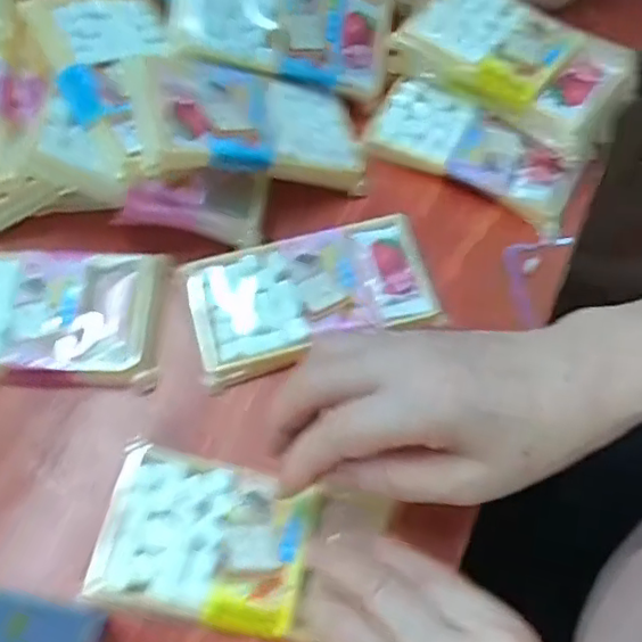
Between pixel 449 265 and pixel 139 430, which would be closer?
pixel 139 430

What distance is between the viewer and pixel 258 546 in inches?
12.53

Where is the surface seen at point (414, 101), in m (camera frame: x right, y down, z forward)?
(0.061, -0.143, 0.448)

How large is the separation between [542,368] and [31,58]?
13.04 inches

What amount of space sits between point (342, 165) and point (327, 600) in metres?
0.246

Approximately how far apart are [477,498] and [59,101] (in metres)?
0.298

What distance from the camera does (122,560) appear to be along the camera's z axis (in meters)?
0.318

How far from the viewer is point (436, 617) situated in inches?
10.52

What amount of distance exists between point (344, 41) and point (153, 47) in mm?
119

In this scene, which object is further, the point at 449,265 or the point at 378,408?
the point at 449,265

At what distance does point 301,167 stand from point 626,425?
22.1 cm

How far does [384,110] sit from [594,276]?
45.1 centimetres

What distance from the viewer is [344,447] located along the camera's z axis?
278mm

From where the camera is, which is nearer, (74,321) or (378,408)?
(378,408)

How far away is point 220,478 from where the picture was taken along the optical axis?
1.092ft

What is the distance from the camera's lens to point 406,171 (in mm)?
431

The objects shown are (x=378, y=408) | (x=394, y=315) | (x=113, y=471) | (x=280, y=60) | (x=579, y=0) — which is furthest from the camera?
(x=579, y=0)

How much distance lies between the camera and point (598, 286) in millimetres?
797

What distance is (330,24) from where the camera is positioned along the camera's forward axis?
0.428 meters

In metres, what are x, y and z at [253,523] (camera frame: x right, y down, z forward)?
(-0.032, 0.095, 0.323)

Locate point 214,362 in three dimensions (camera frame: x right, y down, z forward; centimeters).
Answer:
(-5.7, 2.2, 36.5)

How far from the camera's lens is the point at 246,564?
1.033ft

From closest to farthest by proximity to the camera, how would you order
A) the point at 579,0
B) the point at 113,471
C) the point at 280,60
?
the point at 113,471, the point at 280,60, the point at 579,0
